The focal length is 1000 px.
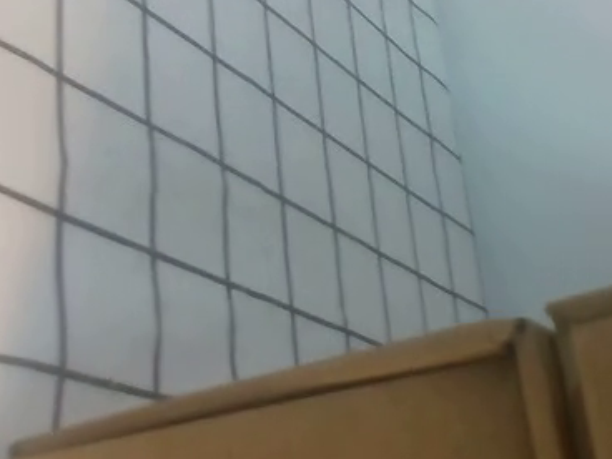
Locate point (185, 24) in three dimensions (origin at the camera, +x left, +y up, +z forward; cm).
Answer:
(4.8, 8.1, 40.1)

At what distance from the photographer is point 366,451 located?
0.183m

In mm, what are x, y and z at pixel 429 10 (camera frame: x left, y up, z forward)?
(-82, 145, 663)

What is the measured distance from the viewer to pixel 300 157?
0.448 meters

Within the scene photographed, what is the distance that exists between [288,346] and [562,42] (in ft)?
1.083

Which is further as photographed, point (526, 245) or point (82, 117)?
point (526, 245)

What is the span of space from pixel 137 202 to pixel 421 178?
254mm

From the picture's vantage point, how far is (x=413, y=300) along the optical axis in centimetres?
50.5

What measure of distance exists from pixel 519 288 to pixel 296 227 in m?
0.220

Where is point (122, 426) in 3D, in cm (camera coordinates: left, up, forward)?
(3.9, -4.2, 21.9)

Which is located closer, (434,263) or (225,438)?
(225,438)

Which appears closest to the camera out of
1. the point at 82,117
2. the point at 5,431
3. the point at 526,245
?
the point at 5,431

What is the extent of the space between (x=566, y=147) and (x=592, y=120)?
0.022 m

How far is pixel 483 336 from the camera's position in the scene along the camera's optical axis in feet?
0.588

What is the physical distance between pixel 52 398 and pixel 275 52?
224 mm

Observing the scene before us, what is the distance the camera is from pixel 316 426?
19.0 cm

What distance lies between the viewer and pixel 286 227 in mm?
419

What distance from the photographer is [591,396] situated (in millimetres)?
168

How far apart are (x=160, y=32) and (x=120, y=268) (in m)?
0.106

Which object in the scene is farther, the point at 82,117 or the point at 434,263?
the point at 434,263

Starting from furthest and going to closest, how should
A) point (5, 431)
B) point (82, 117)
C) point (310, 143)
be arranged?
point (310, 143)
point (82, 117)
point (5, 431)

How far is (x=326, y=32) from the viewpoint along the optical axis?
513 mm

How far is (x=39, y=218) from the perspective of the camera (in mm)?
300
